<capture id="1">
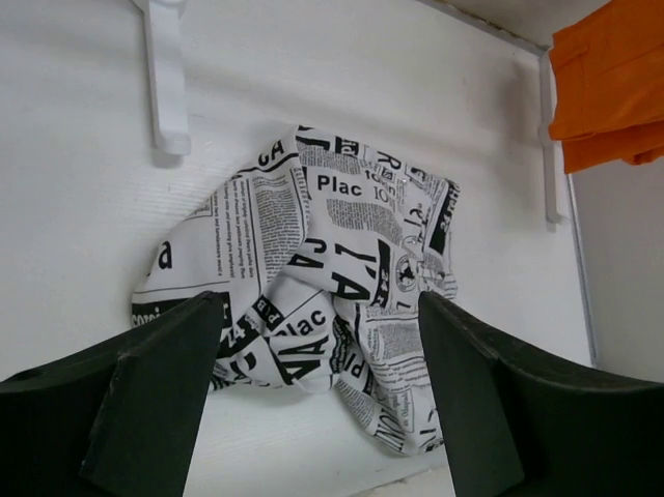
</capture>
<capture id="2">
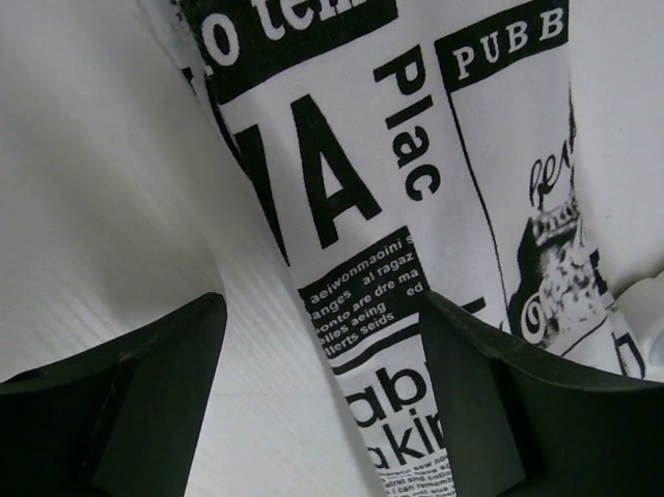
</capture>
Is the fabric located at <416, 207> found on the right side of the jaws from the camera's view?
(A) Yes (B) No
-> (A)
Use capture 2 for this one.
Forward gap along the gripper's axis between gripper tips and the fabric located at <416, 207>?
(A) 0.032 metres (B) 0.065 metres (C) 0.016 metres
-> (A)
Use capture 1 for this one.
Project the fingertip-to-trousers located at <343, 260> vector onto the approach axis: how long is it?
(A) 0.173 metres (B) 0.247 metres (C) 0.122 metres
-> (A)
